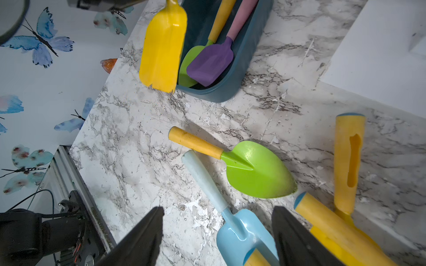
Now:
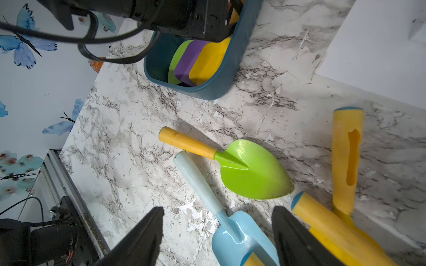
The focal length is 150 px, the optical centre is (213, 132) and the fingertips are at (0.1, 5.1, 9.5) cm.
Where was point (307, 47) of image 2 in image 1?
[312, 55]
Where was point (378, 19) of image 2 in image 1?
[380, 31]
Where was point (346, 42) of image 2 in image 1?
[350, 52]
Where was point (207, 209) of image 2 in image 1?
[212, 207]
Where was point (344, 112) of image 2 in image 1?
[346, 117]
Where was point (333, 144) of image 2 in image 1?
[335, 148]
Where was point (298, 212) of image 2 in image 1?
[301, 211]
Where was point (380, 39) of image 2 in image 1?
[382, 51]
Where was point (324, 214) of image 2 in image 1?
[325, 213]
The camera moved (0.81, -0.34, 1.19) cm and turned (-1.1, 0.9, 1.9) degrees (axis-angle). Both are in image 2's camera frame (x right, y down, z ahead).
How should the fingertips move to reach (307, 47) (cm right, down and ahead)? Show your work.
Same point in image 1: (312, 55)
Lens distortion: small
With the camera's turn undone = (312, 55) rotated by (1.1, -0.9, -1.9) degrees = (307, 49)
Shift in y = 49 - 47 = 2 px, too small to triangulate
Depth: about 21.5 cm
Right of the camera: about 13.5 cm
Down from the camera: about -11.4 cm
Offset = (right, down, depth) - fingertips = (13.5, -11.4, 21.5) - (0.1, 5.1, 9.5) = (13.4, -16.5, 12.0) cm
Would the fingertips close on that exact spot? no
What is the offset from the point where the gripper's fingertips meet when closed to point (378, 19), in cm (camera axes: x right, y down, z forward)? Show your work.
Same point in image 1: (380, 31)
Lens distortion: small
With the camera's turn undone = (380, 31) rotated by (1.1, -0.9, -1.9) degrees = (374, 23)
Shift in x = 374 - 378 = -4 px, too small to triangulate
Depth: about 17.3 cm
Right of the camera: about 19.2 cm
Down from the camera: about -12.3 cm
Offset = (right, down, depth) - fingertips = (19.2, -12.3, 17.3) - (0.1, 5.1, 9.5) = (19.1, -17.4, 7.8) cm
Would the fingertips close on that exact spot? no
